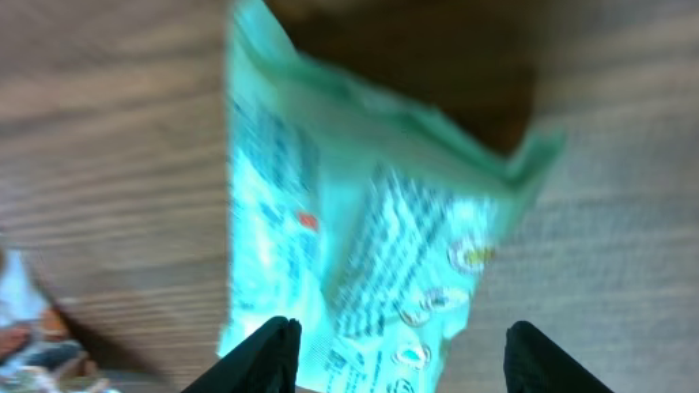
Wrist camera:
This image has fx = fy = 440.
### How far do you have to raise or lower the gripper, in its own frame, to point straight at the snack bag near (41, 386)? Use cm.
down: 7.0 cm

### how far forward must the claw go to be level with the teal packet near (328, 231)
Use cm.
2.3 cm

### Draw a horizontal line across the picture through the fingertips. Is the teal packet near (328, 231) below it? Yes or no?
no

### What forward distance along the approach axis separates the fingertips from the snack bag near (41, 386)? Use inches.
1.8 in

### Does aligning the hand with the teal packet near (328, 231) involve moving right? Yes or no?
no

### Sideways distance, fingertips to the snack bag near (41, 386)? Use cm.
left: 13.9 cm

